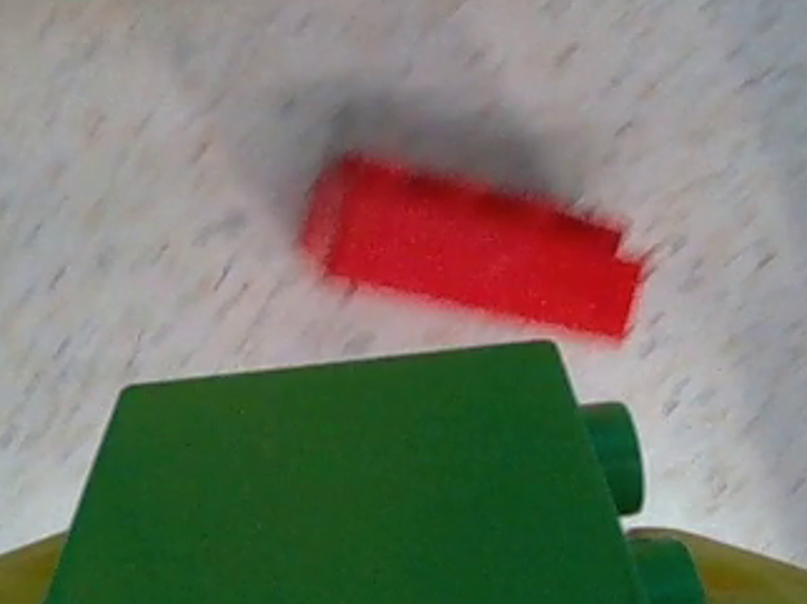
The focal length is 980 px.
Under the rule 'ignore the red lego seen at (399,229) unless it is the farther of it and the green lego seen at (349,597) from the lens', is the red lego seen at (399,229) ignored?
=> no
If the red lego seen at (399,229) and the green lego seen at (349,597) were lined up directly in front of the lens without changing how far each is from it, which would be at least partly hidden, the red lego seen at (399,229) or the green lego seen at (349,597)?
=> the red lego
